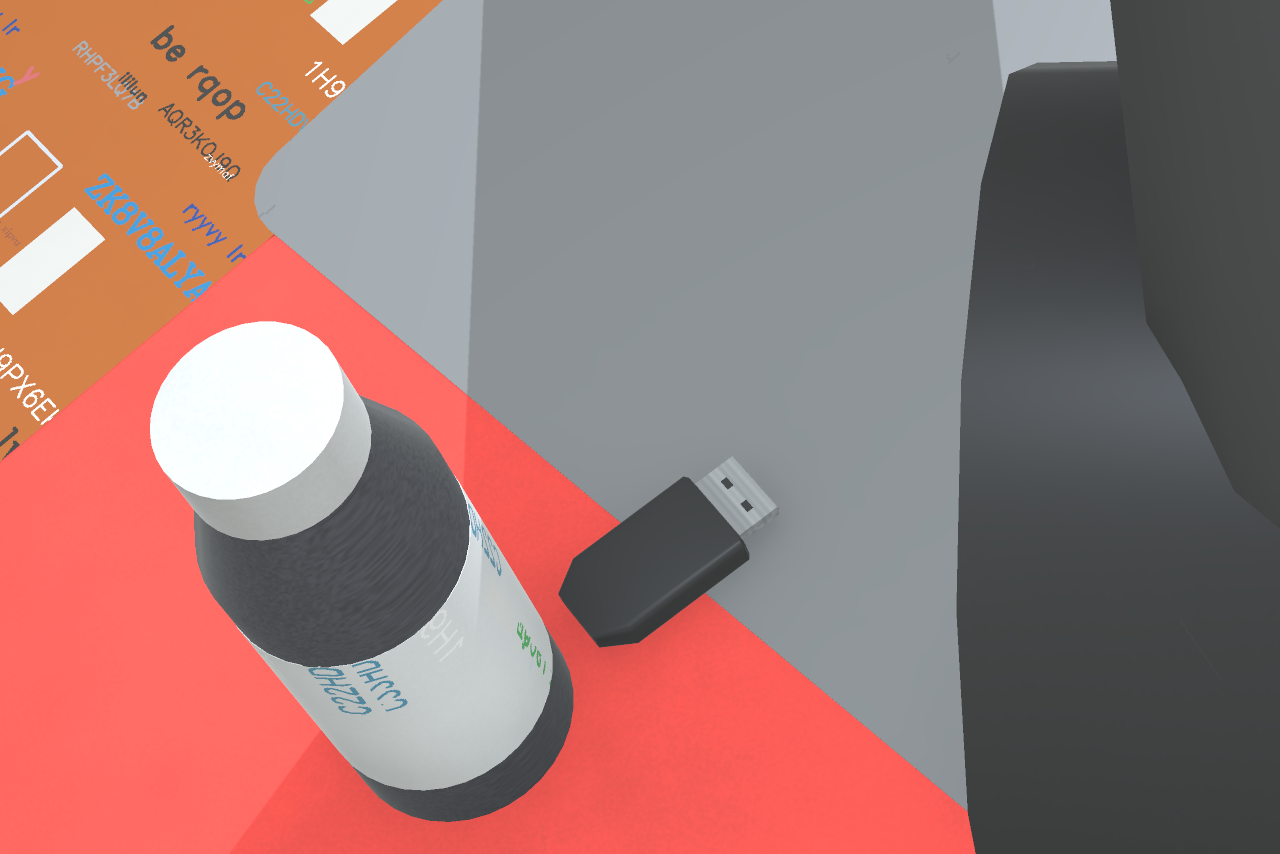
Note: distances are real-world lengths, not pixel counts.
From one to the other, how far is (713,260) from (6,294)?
116.2 centimetres

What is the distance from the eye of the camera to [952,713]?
486 millimetres

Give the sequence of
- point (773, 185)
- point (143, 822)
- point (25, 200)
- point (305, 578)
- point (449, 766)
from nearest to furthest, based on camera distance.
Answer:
1. point (305, 578)
2. point (449, 766)
3. point (143, 822)
4. point (773, 185)
5. point (25, 200)

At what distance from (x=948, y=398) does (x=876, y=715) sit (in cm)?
6.3

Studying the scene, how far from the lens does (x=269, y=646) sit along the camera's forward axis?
442 mm

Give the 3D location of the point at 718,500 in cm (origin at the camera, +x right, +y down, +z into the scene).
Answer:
(1.4, 1.3, 51.1)

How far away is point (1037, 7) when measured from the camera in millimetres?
555

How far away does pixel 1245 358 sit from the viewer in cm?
26.7

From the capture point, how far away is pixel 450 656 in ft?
1.486

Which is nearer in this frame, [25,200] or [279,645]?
[279,645]

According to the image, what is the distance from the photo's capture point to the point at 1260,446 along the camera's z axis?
276 millimetres

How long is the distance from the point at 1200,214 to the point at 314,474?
0.601ft

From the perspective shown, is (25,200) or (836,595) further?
(25,200)

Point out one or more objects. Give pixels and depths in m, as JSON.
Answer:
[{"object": "plug", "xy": [666, 555], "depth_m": 0.506}]

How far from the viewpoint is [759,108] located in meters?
0.559

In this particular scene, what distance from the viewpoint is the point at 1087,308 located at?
295 millimetres

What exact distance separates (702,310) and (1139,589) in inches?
10.06

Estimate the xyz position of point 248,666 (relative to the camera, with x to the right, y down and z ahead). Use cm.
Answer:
(-7.2, 4.4, 52.4)
